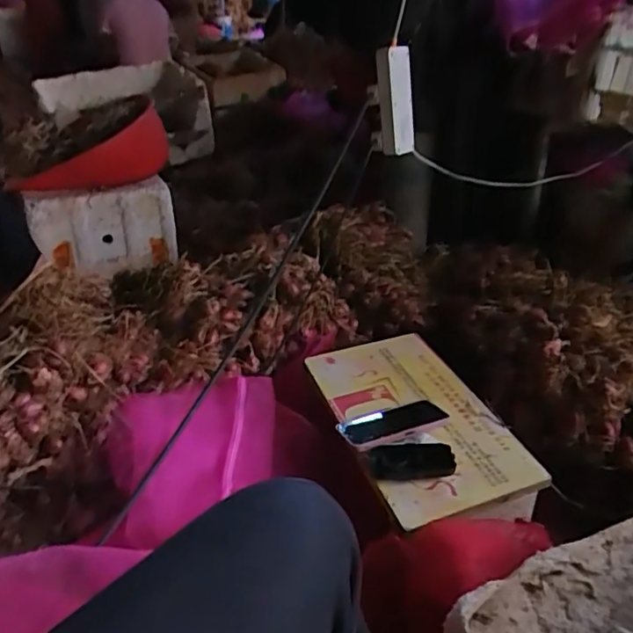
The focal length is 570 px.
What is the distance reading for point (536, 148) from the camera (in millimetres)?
1359

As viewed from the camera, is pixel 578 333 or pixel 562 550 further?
pixel 578 333

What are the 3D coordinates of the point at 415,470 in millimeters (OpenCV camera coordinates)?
(142, 221, 820)

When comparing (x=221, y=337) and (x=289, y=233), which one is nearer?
(x=221, y=337)

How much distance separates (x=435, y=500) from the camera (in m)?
0.79

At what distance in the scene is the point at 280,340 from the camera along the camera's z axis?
1176 mm

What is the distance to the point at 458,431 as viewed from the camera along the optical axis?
912 mm

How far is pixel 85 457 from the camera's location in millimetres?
968

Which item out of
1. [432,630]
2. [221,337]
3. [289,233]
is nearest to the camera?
[432,630]

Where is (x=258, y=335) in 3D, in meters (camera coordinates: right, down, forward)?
(-0.116, 0.037, 1.132)

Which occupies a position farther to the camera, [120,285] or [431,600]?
[120,285]

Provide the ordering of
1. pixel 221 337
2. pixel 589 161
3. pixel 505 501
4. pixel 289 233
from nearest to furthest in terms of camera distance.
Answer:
1. pixel 505 501
2. pixel 221 337
3. pixel 289 233
4. pixel 589 161

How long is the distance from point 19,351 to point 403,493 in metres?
0.71

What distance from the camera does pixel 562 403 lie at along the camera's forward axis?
3.114 feet

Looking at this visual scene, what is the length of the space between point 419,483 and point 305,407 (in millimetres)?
257

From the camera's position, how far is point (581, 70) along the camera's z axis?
1.30 m

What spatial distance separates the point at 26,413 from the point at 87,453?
0.12m

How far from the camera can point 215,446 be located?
2.992 ft

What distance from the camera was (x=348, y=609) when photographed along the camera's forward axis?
387 millimetres

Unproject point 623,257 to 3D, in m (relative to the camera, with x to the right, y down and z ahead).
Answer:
(0.814, -0.157, 1.515)

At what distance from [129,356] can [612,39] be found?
1242 mm

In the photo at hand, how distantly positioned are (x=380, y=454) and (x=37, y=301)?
28.08 inches

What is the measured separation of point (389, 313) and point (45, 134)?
1209 mm
